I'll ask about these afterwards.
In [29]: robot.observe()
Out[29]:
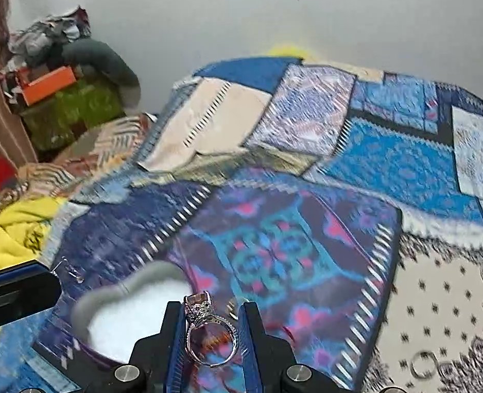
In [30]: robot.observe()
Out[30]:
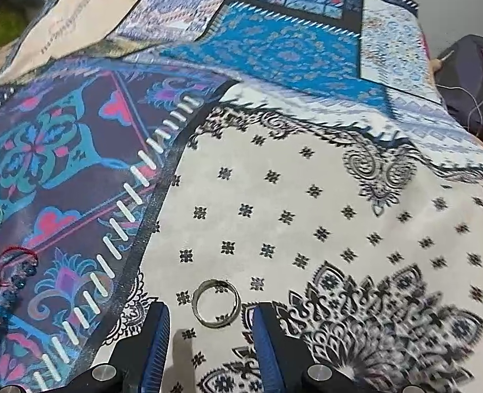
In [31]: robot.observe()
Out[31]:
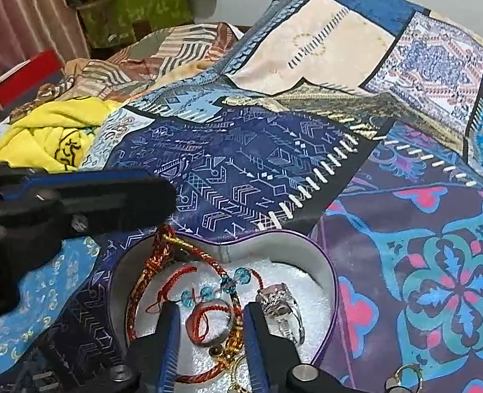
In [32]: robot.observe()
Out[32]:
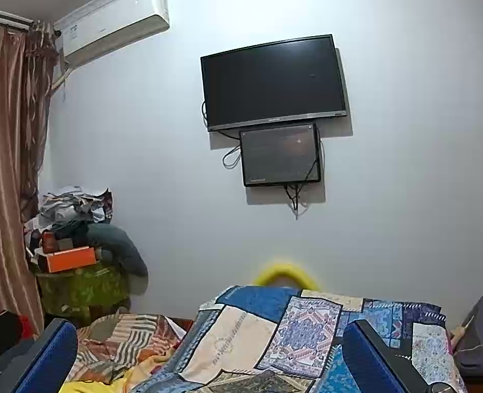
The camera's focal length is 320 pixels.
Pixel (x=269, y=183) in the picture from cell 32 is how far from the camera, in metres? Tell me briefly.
That's 1.597 meters.
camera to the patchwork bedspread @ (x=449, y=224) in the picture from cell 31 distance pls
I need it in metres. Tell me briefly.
I'd estimate 0.167 meters.
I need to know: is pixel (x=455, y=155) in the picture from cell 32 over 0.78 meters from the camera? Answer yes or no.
yes
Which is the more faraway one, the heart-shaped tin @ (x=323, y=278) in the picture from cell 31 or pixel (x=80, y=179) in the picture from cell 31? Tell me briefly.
My answer is the heart-shaped tin @ (x=323, y=278) in the picture from cell 31.
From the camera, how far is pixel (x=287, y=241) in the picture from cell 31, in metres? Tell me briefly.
0.142 meters, roughly.
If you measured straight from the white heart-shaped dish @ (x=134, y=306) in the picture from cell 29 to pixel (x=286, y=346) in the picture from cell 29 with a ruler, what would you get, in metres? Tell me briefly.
Looks like 0.172 meters.
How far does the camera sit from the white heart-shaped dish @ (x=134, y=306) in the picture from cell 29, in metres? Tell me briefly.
Roughly 0.226 meters.
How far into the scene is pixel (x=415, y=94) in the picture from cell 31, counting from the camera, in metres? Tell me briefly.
Roughly 0.393 meters.
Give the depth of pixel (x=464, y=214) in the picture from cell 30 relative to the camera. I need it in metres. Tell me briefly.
That's 0.125 meters.
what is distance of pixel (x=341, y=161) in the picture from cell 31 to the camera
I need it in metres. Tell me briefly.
Maybe 0.212 meters.
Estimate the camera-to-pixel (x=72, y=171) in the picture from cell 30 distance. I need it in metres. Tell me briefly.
Roughly 0.168 meters.
